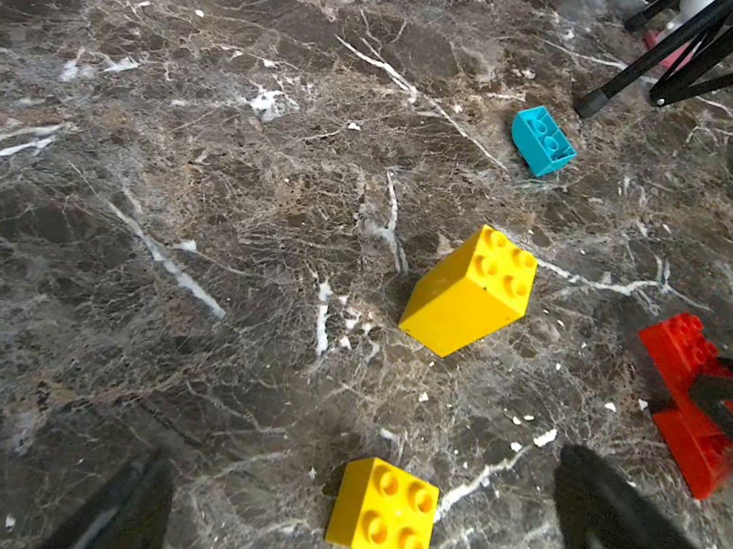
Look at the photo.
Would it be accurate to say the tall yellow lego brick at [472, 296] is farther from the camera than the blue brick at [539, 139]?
no
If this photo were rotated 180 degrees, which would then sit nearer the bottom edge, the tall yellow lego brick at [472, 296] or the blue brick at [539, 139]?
the blue brick
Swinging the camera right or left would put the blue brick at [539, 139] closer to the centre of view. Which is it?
right
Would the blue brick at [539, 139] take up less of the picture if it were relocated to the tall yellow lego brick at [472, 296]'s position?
no
